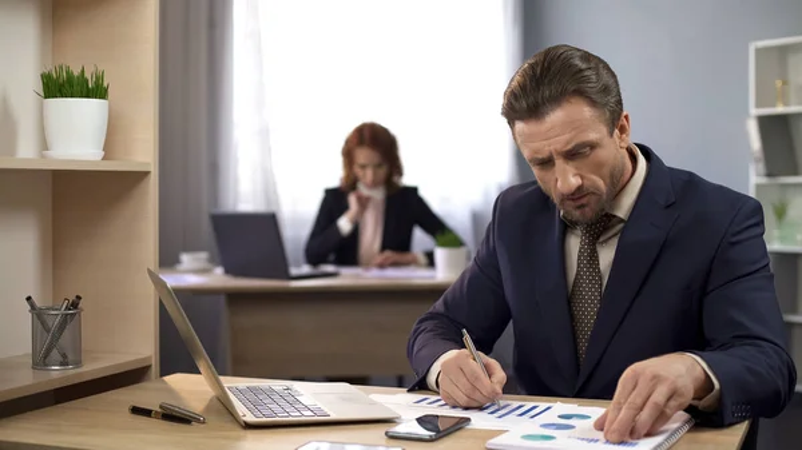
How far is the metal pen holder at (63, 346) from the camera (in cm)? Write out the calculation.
Edges: (56, 306), (56, 369)
True span ~ 11.7 cm
Span in pixels = 369 - 306 = 63 px
Focal length ~ 1090 px
Depth = focal length * true span / span in pixels = 1090 * 11.7 / 63 = 202.4 cm
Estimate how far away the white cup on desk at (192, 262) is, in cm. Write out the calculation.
Edges: (176, 266), (213, 266)
True span ~ 17.2 cm
Span in pixels = 213 - 176 = 37 px
Depth = focal length * true span / span in pixels = 1090 * 17.2 / 37 = 506.7 cm
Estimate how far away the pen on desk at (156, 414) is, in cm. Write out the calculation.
Edges: (128, 409), (191, 421)
True span ~ 10.3 cm
Span in pixels = sqrt((191 - 128)**2 + (421 - 409)**2) = 64 px
Depth = focal length * true span / span in pixels = 1090 * 10.3 / 64 = 175.4 cm
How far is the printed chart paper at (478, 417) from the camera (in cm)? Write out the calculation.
Edges: (371, 396), (551, 409)
True span ~ 29.9 cm
Span in pixels = sqrt((551 - 371)**2 + (409 - 396)**2) = 180 px
Depth = focal length * true span / span in pixels = 1090 * 29.9 / 180 = 181.1 cm
